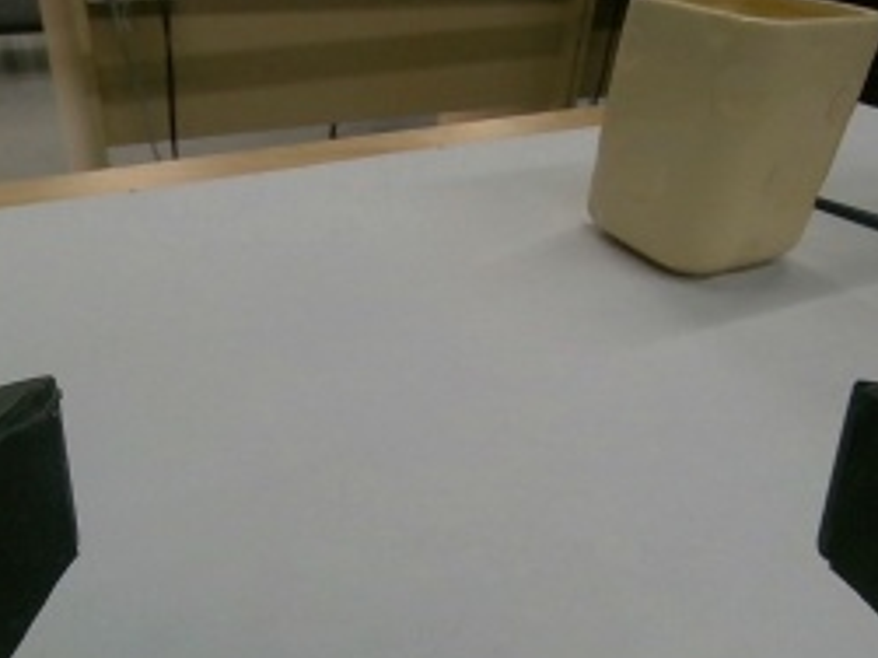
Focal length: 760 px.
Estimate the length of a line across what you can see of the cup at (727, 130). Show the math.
Physical size ≈ 9.8 cm
Endpoints: (606, 106), (832, 151)
Size in the image = √((832 − 606)² + (151 − 106)²) = 230 px
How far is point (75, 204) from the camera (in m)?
0.396
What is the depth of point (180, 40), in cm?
148.8
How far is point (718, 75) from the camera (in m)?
0.300
